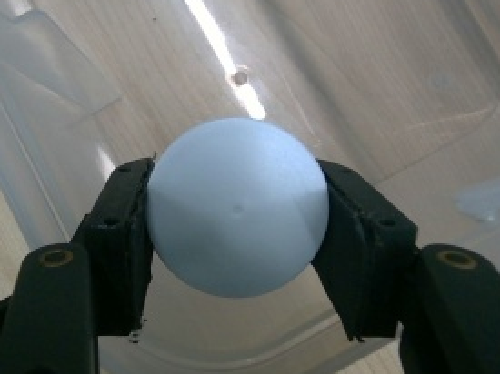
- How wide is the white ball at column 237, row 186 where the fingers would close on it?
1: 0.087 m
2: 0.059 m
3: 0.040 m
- 3
